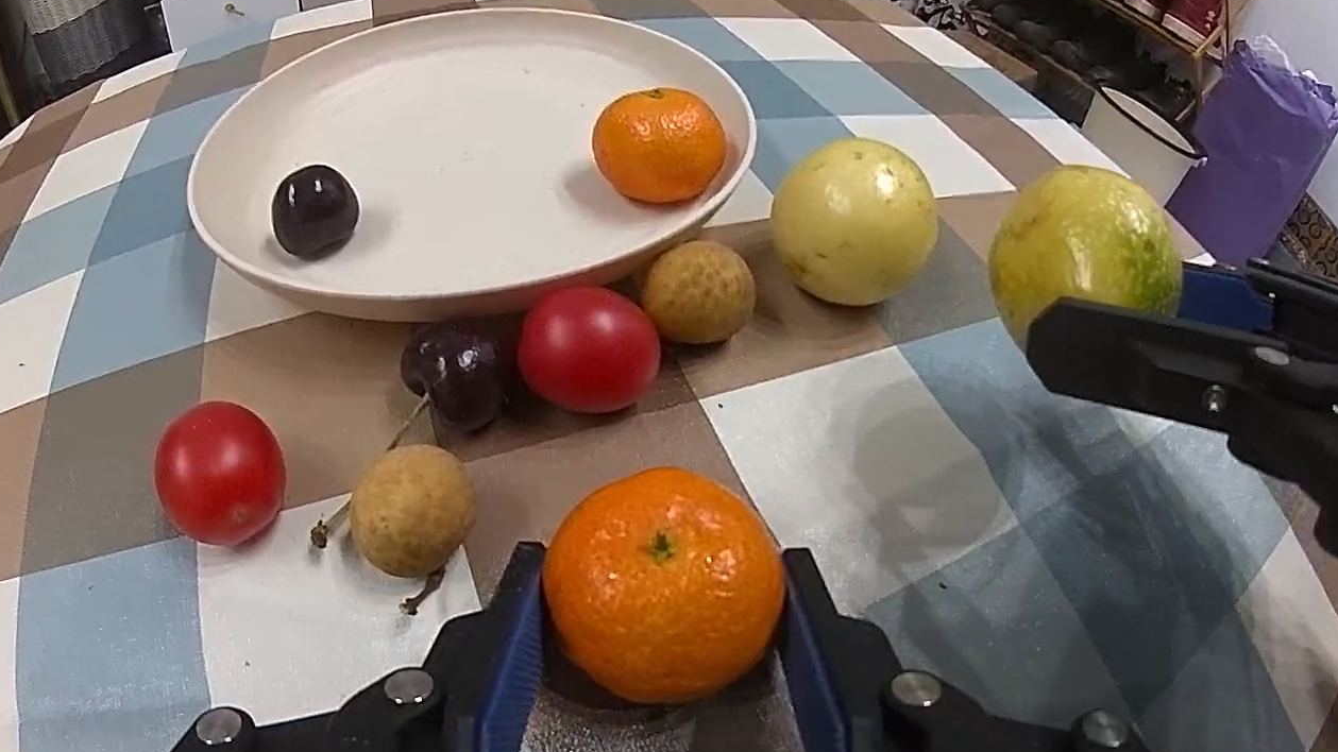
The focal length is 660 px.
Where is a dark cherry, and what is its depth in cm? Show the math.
Location: (455, 378)
Edges: (456, 321), (459, 434)
Size in the image = √((459 - 456)² + (434 - 321)²) = 113 px
Real size ≈ 2.6 cm
Depth = focal length × real size / size in the image = 660 × 2.6 / 113 = 15.2 cm
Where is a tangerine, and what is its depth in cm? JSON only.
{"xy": [660, 147], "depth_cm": 18.9}
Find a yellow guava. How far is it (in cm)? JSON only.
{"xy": [853, 221], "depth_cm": 16.3}
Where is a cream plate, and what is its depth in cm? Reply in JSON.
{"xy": [469, 49], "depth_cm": 26.5}
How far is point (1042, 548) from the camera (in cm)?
15.0
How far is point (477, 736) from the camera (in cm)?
7.0
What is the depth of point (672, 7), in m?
0.356
